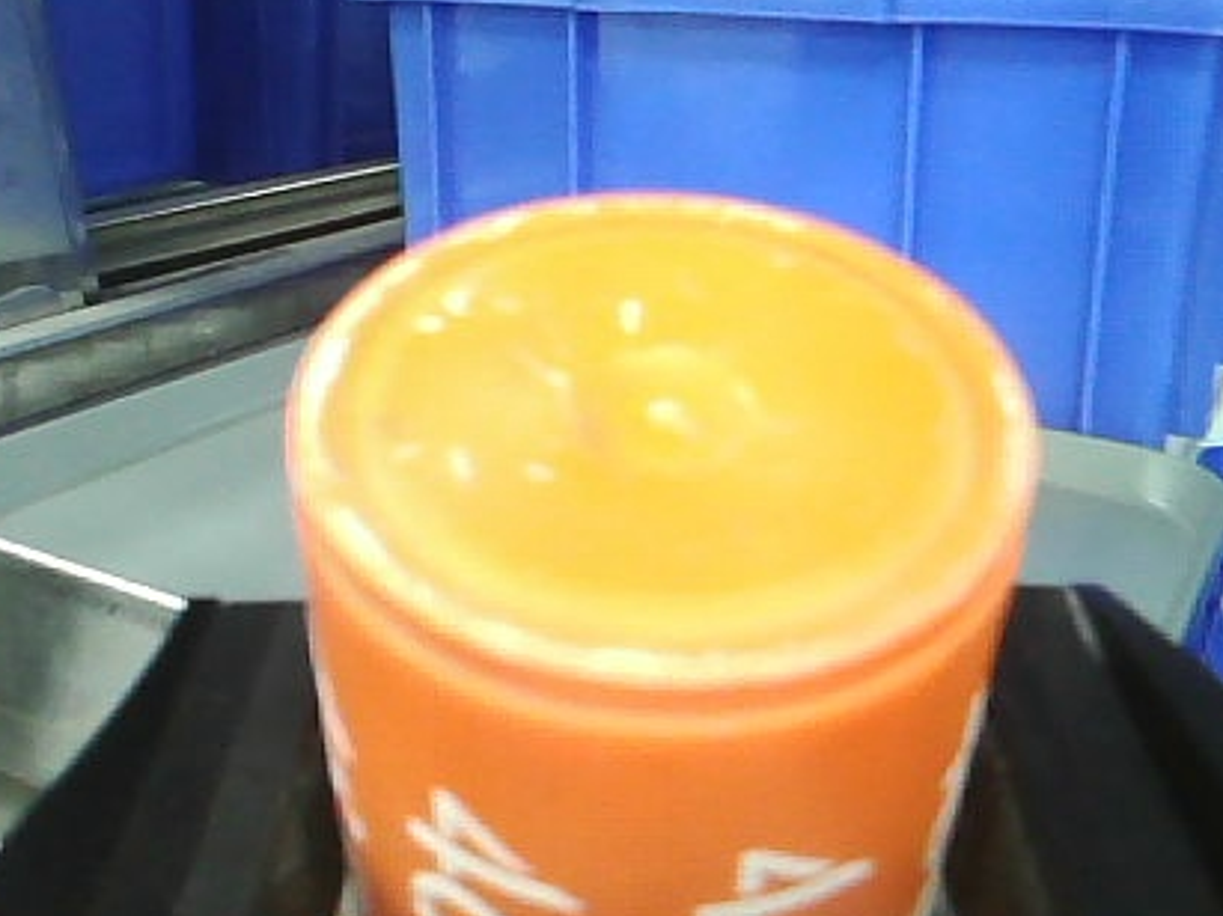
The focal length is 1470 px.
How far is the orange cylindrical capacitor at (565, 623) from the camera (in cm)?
8.7
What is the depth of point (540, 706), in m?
0.08
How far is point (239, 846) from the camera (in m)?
0.08
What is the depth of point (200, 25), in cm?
94.2
